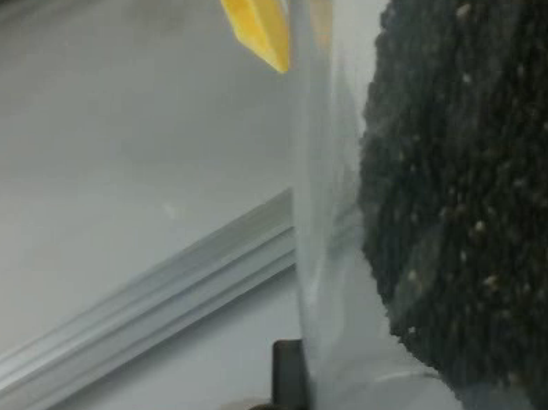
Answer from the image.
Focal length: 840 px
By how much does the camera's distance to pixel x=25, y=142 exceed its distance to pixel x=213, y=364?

53cm.

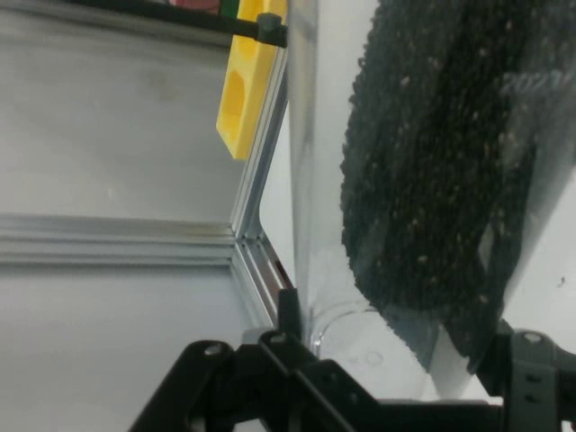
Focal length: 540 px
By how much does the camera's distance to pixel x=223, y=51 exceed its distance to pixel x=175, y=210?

103cm.

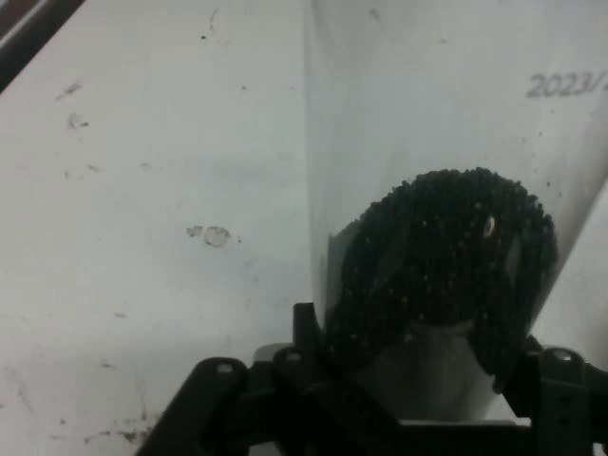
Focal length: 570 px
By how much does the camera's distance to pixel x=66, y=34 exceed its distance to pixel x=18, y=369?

19cm.

